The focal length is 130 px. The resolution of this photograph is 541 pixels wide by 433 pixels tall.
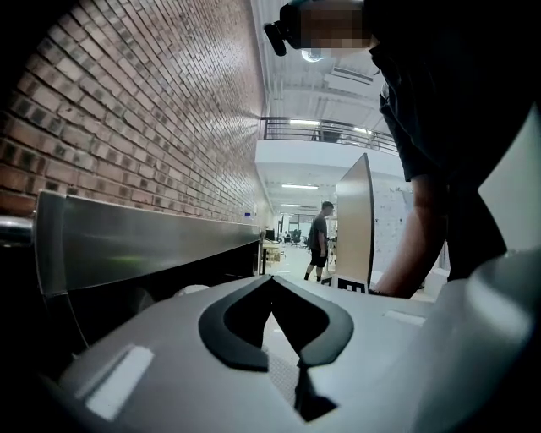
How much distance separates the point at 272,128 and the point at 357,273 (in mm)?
3531

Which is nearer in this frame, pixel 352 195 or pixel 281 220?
pixel 352 195

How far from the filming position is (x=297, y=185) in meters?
4.09

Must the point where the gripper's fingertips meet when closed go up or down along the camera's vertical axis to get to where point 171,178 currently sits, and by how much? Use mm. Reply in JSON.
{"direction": "up", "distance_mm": 268}

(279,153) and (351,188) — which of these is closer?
(351,188)

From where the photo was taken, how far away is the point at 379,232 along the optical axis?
5.758 ft

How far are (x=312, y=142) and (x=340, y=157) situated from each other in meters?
0.74

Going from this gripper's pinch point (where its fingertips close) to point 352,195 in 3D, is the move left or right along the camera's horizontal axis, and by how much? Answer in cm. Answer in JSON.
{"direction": "right", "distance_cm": 96.3}

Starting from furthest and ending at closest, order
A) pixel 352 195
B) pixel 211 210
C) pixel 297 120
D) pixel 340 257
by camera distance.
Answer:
pixel 297 120
pixel 340 257
pixel 352 195
pixel 211 210

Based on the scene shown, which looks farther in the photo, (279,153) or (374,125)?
(374,125)

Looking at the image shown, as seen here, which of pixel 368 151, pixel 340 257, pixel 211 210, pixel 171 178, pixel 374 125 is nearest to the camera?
pixel 171 178

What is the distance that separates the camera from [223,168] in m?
1.30

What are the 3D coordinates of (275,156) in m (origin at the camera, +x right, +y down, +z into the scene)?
(0.128, -1.314, 2.694)

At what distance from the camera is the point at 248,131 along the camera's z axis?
204.5cm

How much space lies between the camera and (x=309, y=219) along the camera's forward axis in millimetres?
5658

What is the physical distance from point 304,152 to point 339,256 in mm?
2247

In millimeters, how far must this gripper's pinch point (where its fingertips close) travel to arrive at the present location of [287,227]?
5663

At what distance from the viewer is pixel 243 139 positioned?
1.87 m

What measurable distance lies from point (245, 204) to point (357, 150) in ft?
9.59

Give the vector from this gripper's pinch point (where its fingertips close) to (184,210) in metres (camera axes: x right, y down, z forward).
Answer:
(-0.580, -0.085, 0.651)

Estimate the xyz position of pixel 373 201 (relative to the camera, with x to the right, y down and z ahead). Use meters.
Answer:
(0.912, -0.116, 0.949)

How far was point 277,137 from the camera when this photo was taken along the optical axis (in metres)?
3.00

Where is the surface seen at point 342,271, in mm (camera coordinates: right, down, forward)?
(991, 782, 1524)

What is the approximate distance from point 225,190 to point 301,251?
4746mm

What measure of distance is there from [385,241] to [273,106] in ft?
16.99

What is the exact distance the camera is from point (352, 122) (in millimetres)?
3920

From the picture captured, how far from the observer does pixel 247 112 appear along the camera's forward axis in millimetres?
1855
